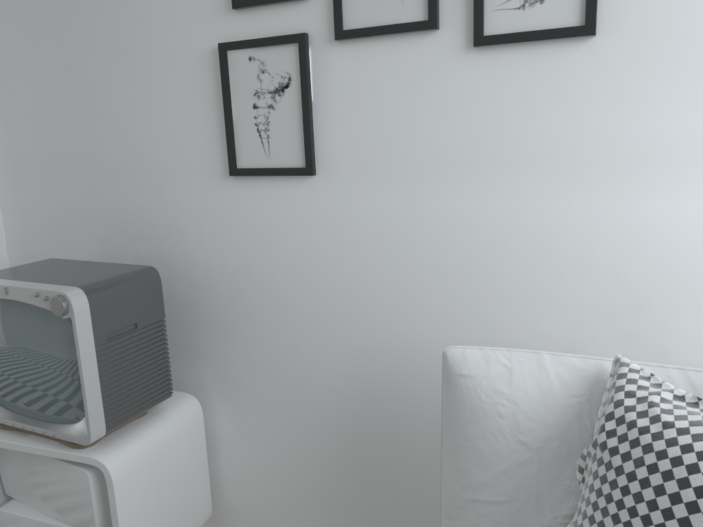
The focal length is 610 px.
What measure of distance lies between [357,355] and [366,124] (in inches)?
21.1

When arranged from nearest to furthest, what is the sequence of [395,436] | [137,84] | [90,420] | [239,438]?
[90,420] → [395,436] → [137,84] → [239,438]

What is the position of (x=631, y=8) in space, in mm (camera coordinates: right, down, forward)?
(485, -441, 1053)

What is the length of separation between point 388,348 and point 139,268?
0.62 meters

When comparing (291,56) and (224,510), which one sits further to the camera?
(224,510)

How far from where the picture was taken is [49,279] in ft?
4.52

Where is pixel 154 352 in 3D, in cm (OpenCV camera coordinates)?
(-48, 21, 147)

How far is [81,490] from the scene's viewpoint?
4.51 ft

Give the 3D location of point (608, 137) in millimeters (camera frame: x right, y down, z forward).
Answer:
(469, -230, 1111)

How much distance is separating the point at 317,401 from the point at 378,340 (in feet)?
0.82

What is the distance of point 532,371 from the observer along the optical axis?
1022mm

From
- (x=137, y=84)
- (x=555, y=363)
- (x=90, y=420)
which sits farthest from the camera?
(x=137, y=84)

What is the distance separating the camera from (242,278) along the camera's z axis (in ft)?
5.06

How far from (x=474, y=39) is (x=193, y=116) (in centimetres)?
72

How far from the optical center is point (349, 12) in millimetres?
1266

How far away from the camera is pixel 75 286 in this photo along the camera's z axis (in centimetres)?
130

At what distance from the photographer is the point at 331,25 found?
1298mm

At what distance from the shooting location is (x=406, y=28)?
1.21m

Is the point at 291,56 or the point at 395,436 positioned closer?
the point at 291,56

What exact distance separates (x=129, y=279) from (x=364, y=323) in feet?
1.81

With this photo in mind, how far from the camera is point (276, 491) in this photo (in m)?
1.64

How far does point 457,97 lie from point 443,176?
0.52 ft

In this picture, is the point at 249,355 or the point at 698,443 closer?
the point at 698,443
